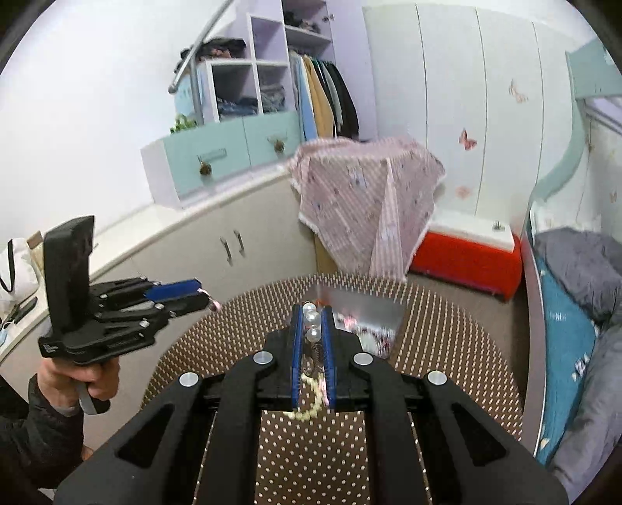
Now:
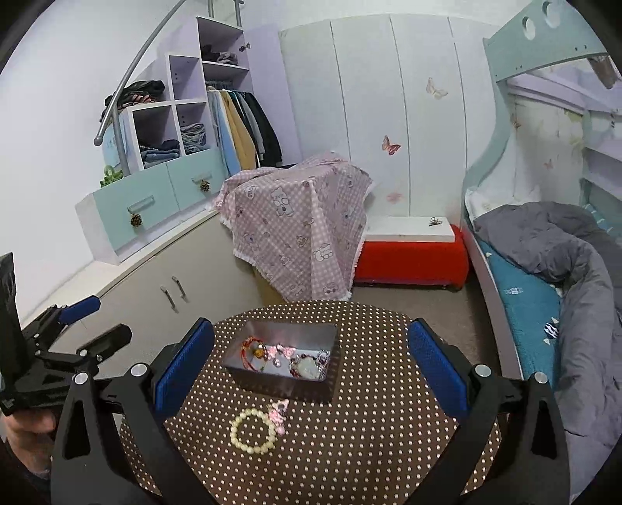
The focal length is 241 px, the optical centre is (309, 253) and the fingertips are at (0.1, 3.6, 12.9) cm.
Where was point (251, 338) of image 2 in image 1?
[317, 300]
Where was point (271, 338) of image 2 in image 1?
[334, 306]
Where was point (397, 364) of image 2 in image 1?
[451, 357]
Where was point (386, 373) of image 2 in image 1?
[438, 363]
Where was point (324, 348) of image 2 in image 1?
[388, 326]
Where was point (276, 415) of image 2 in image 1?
[324, 384]
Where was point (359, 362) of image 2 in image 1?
[415, 347]
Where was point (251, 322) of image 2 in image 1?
[319, 285]
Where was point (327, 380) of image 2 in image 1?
[388, 359]
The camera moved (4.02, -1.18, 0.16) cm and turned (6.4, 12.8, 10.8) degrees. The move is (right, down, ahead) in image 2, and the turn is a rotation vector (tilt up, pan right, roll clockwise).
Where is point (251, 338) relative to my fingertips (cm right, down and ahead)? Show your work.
Match in image 1: (317, 300)
Lens distortion: too large to triangulate
Depth ≈ 36.0 cm
Right of the camera ≈ -9.3 cm
Down from the camera ≈ 13.5 cm
Offset = (right, down, depth) - fingertips = (-9.3, 13.5, 36.0) - (0.1, 3.6, 12.9) = (-9.4, 9.9, 23.1) cm
Between the fingers? no
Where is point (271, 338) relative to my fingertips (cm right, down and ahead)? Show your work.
Match in image 1: (334, 306)
Lens distortion: too large to triangulate
Depth ≈ 36.9 cm
Right of the camera ≈ -6.2 cm
Down from the camera ≈ 13.7 cm
Offset = (right, down, depth) - fingertips = (-6.2, 13.7, 36.9) - (0.1, 3.6, 12.9) = (-6.3, 10.1, 24.0) cm
Between the fingers? no
